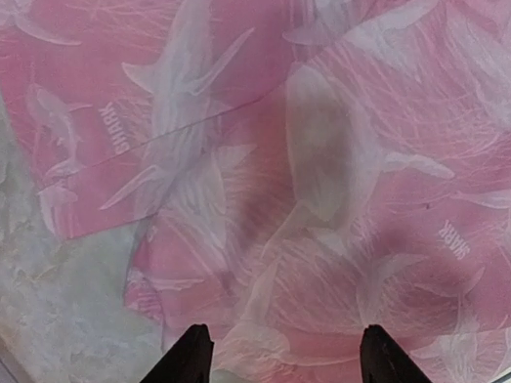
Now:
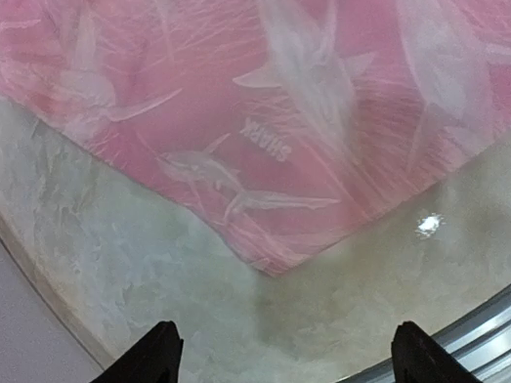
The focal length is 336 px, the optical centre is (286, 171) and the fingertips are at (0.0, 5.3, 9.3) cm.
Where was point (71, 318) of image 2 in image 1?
[8, 354]
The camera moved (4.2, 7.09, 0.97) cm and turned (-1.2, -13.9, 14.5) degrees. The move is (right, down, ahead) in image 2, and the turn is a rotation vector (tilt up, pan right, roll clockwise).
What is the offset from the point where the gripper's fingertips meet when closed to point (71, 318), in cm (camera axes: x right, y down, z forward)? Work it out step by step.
In image 1: (8, 354)
Lens distortion: too large to triangulate
Depth by eye ≈ 22.2 cm
Right of the camera ≈ -17.9 cm
Down from the camera ≈ 12.2 cm
Offset = (right, down, depth) - fingertips = (-17.9, 12.2, 22.2) - (0.0, 5.3, 9.3) = (-17.9, 6.9, 12.9) cm
Is that point where the fingertips would close? no
